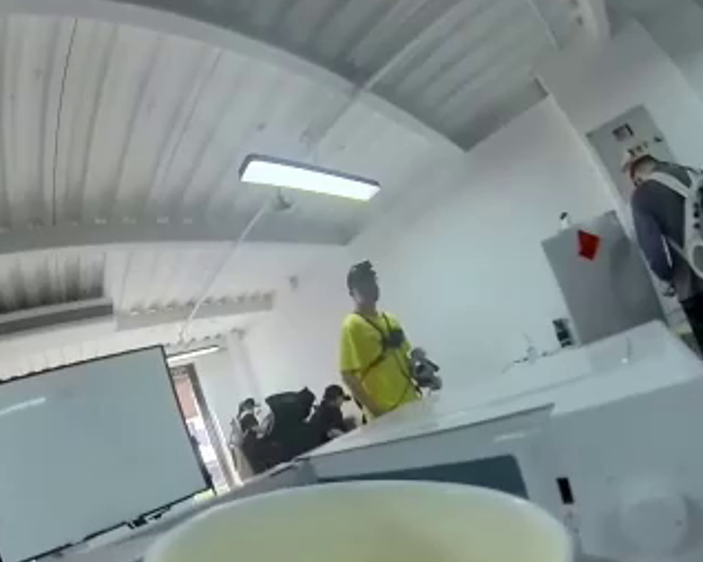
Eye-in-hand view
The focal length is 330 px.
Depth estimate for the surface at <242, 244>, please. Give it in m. Roughly 3.168 meters
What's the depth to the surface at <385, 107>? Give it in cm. Roughly 227.7 centimeters
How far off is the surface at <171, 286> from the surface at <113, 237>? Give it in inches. Roughly 54.9 inches
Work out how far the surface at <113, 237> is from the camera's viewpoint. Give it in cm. Roughly 238.6 centimeters
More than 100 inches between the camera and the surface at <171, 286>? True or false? True
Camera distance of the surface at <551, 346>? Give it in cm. Roughly 247.3 centimeters
